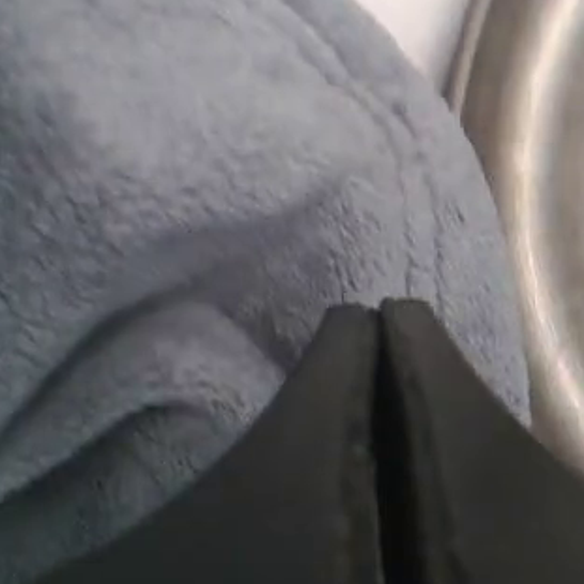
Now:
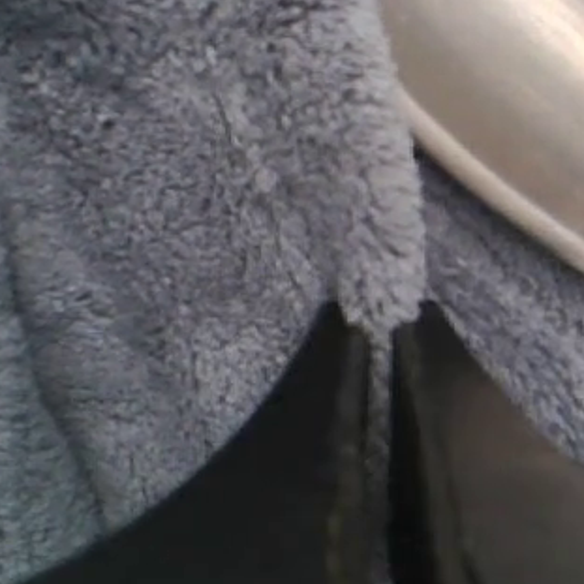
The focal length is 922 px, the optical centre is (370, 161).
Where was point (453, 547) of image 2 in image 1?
on the gripper
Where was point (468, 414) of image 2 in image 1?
on the gripper
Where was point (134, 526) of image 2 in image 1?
on the gripper
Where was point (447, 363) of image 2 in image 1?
on the gripper
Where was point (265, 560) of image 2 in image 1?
on the gripper
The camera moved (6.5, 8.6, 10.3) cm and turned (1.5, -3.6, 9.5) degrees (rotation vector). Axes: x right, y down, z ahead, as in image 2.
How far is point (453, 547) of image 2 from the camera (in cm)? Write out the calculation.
Match in image 1: it moves with the camera, so can't triangulate
Depth by eye ≈ 6.3 cm
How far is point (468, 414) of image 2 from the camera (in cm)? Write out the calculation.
Match in image 1: it moves with the camera, so can't triangulate
Depth by eye ≈ 8.6 cm
